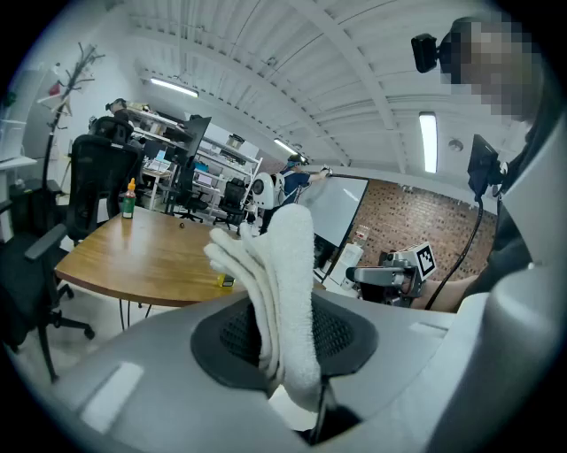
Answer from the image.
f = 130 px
sensor-to-pixel [190, 198] distance:
2.06 m
pixel [345, 188] compared to pixel [330, 107], nearer:
pixel [345, 188]
pixel [329, 305] depth value:
0.07 m
pixel [190, 198] distance from pixel [329, 305]:
2.65 m
pixel [277, 140] → pixel [345, 188] length:
2.50 m
lens-to-pixel [367, 166] distance:
3.03 m
